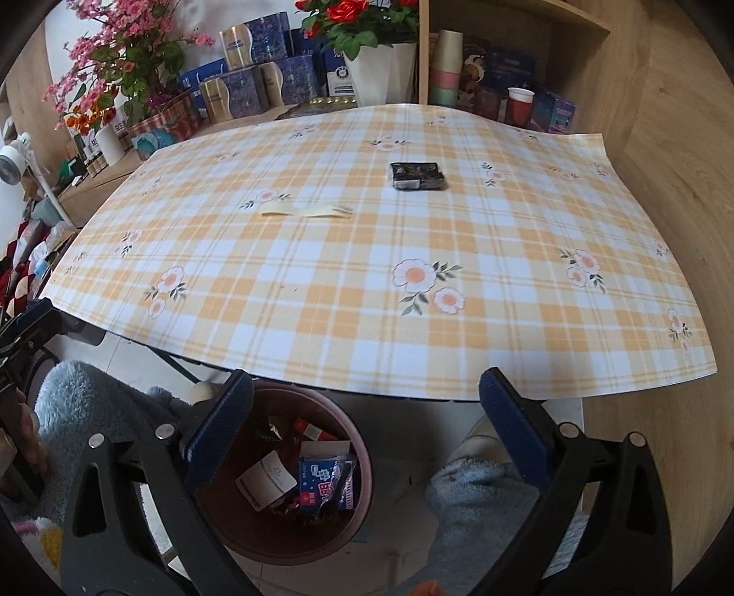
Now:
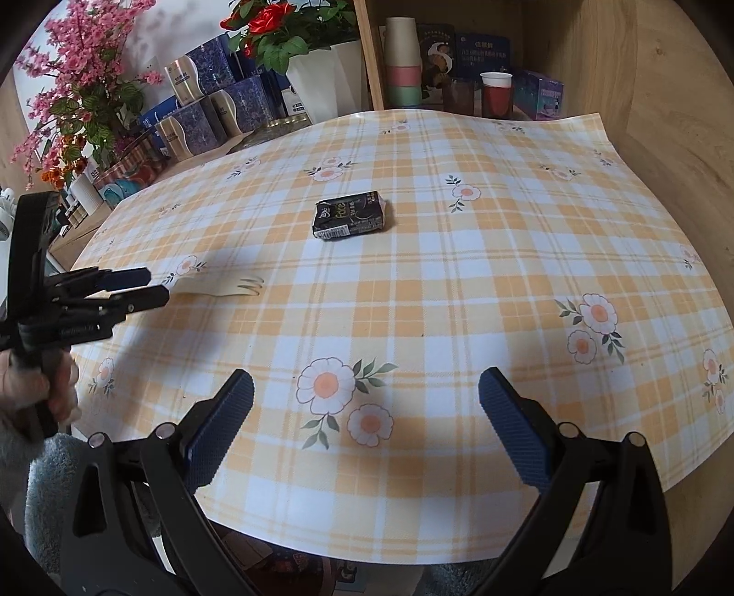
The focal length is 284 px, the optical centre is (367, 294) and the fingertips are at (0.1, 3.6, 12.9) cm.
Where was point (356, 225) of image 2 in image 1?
[425, 182]
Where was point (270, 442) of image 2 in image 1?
[374, 313]
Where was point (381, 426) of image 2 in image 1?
[457, 301]
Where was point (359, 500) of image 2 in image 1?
[447, 350]
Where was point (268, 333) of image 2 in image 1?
[362, 242]
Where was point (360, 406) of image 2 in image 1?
[441, 288]
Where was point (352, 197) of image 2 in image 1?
[418, 164]
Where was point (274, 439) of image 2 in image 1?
[377, 310]
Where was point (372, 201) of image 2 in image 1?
[433, 168]
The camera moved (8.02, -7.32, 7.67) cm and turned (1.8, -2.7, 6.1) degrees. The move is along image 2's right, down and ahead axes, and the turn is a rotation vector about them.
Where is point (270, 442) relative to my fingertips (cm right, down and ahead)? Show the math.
Match in image 1: (374, 313)
Lens distortion: too large to triangulate
Depth ≈ 15.5 cm
Right of the camera ≈ -6.2 cm
Down from the camera ≈ 9.5 cm
Offset = (right, down, depth) - fingertips = (-6.2, 9.5, 15.5) - (0.1, 3.6, 12.9) = (-6.3, 5.9, 2.6) cm
Between the fingers? no
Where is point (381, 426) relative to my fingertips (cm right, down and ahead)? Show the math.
Match in image 1: (457, 301)
Lens distortion: too large to triangulate
Depth ≈ 15.4 cm
Right of the camera ≈ 0.8 cm
Down from the camera ≈ 7.8 cm
Offset = (right, down, depth) - fingertips = (0.8, 7.8, 15.4) - (0.1, 3.6, 12.9) = (0.7, 4.2, 2.5) cm
Between the fingers? no
